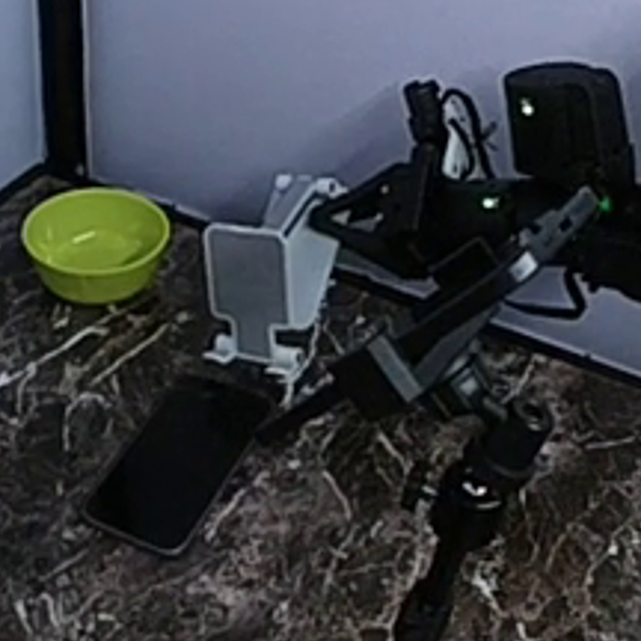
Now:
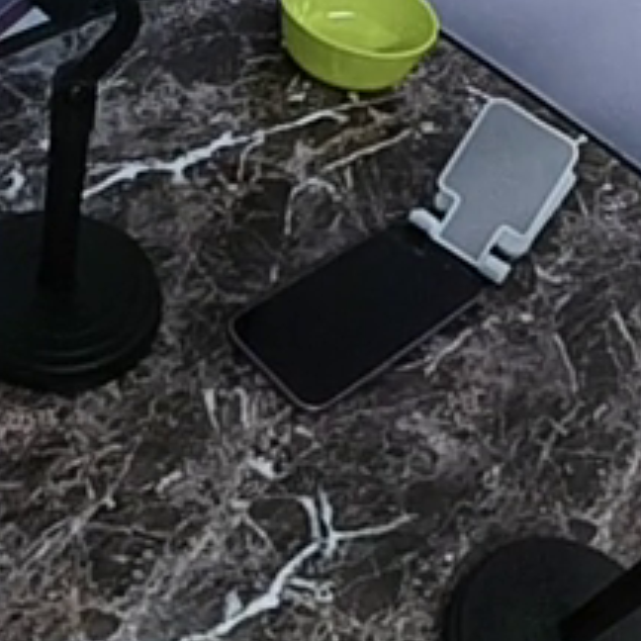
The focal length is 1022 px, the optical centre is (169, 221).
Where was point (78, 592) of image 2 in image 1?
out of view
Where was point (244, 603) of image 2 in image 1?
out of view
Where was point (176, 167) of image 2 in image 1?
out of view
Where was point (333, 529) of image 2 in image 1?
out of view
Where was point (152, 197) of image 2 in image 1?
out of view
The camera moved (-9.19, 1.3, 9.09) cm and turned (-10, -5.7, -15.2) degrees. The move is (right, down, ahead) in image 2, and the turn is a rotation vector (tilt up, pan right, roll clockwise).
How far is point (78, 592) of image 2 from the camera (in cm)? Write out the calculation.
Same point in image 1: out of view, so can't triangulate
Estimated depth ≈ 42.1 cm
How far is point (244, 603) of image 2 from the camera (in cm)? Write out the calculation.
Same point in image 1: out of view, so can't triangulate
Estimated depth ≈ 42.8 cm
